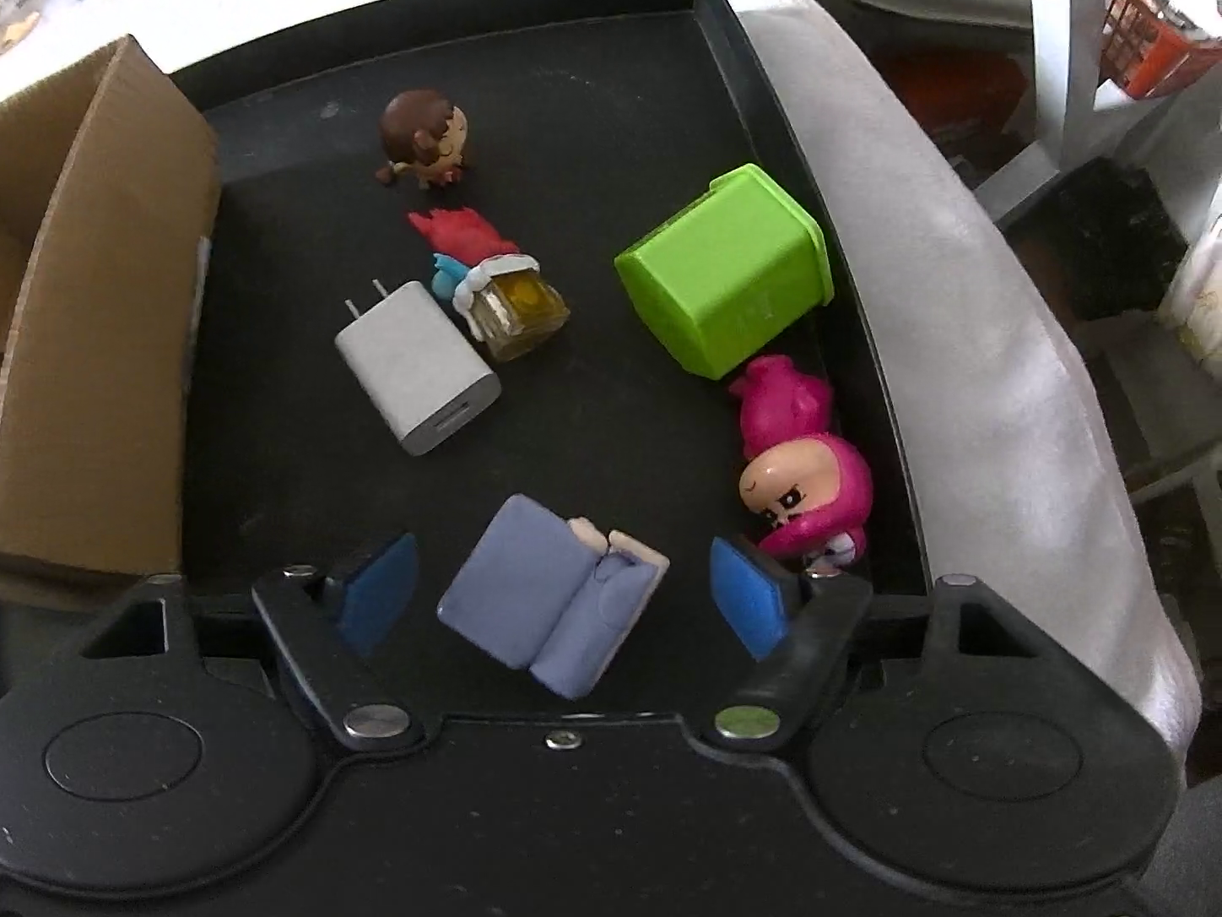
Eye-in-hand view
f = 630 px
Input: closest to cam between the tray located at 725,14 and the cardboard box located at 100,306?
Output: Looks like the cardboard box.
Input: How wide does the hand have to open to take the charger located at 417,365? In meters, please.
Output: 0.036 m wide.
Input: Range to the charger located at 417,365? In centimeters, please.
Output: 19.5 cm.
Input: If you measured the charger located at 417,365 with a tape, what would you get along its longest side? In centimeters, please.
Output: That's around 5.1 cm.
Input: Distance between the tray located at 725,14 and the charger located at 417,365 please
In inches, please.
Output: 7.9 in or so.
